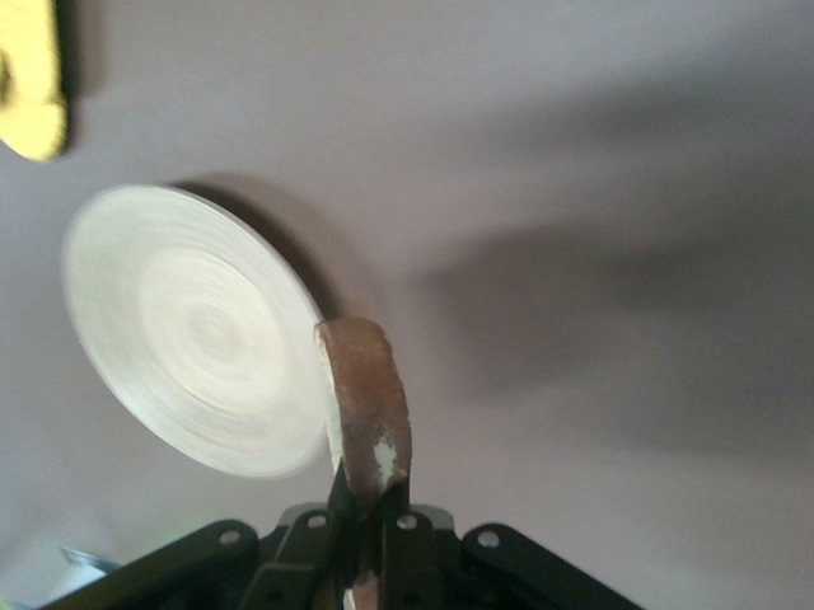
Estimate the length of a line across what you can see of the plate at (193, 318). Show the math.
Physical size ≈ 30.8 cm
Edge pixels: (81, 209), (319, 447)
Apparent size = sqrt((319 - 81)^2 + (447 - 209)^2) = 337 px
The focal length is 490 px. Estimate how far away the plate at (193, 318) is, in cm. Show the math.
Distance = focal length * physical size / apparent size = 490 * 30.8 / 337 = 44.8 cm
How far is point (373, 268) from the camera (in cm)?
39.0
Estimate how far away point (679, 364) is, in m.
0.329
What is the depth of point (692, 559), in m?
0.390
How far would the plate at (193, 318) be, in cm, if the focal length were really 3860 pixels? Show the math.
Distance = focal length * physical size / apparent size = 3860 * 30.8 / 337 = 352.8 cm
